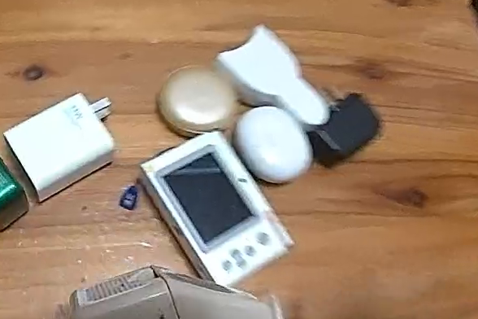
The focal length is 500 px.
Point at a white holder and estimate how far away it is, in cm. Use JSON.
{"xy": [267, 64], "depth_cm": 33.6}
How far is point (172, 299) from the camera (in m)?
0.106
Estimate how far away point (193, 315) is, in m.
0.107
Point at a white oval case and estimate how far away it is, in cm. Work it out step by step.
Position in the image: (272, 144)
Opposite edges: (249, 110), (295, 178)
Size in pixels = √((295 - 249)² + (178 - 110)²) = 82 px
Actual size ≈ 5.4 cm
Distance = focal length × actual size / size in pixels = 500 × 5.4 / 82 = 32.9 cm
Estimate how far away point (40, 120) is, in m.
0.291
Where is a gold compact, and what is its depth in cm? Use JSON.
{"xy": [197, 101], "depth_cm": 32.3}
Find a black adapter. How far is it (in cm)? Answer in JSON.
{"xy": [345, 129], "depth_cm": 33.0}
